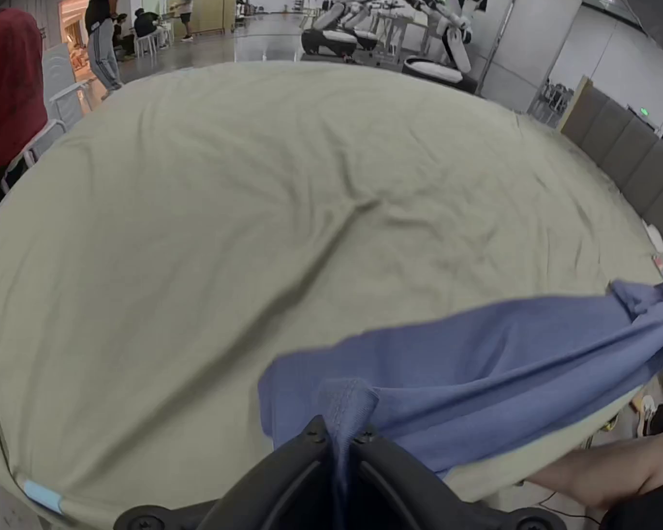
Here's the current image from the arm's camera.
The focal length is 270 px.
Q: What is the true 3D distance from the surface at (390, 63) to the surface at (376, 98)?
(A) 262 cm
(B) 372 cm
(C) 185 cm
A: B
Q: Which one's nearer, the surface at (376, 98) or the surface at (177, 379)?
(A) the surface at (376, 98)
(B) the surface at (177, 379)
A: B
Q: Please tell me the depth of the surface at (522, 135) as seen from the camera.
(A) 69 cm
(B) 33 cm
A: A
